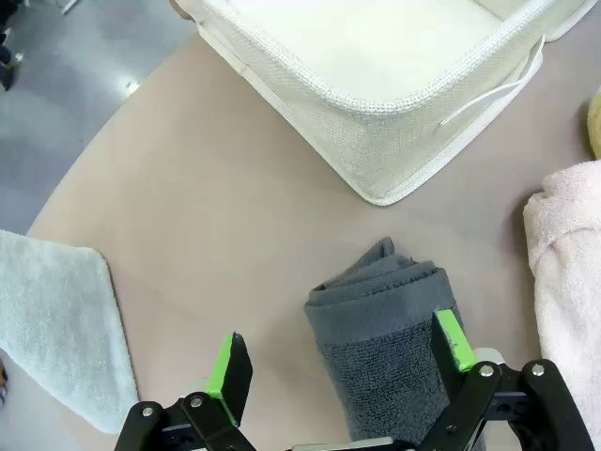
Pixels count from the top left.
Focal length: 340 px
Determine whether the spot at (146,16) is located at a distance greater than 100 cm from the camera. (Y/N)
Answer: Y
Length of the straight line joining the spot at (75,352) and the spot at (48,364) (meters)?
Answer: approximately 0.028 m
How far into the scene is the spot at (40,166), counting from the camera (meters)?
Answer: approximately 1.590 m
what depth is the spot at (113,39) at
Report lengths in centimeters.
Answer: approximately 155.8 cm
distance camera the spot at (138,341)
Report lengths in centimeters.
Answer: approximately 28.0 cm
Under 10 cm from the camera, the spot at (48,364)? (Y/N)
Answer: N
